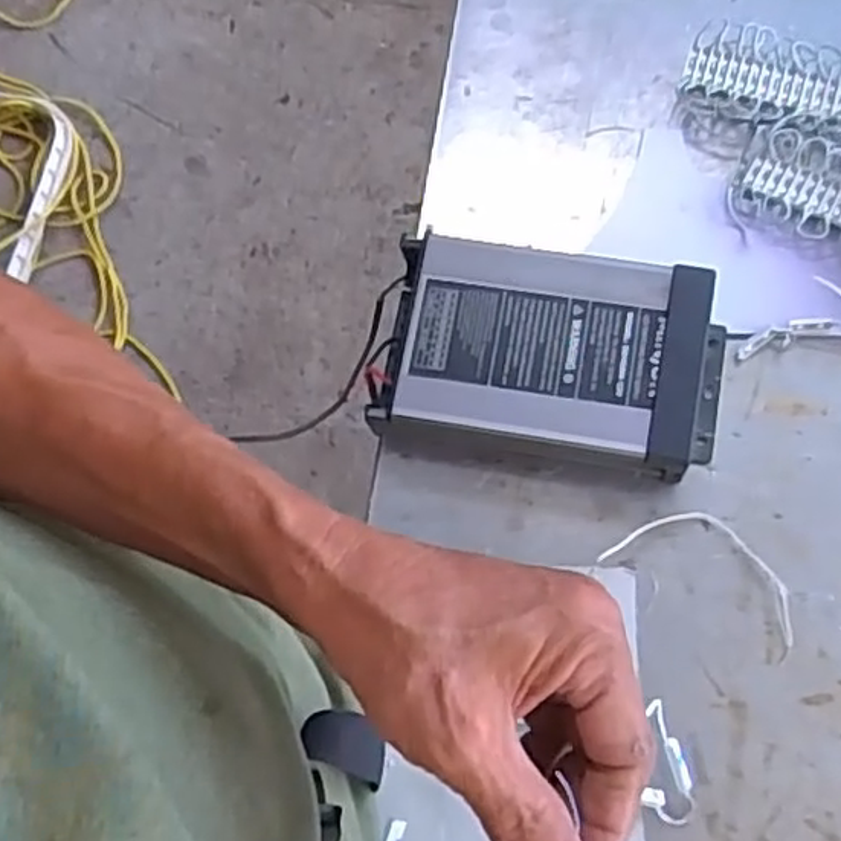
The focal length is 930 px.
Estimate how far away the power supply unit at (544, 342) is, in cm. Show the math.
Edges: (389, 338), (721, 383)
Real size: about 18.9 cm
Size in pixels = sqrt((721 - 389)^2 + (383 - 338)^2) = 335 px
Depth = focal length * real size / size in pixels = 930 * 18.9 / 335 = 52.5 cm
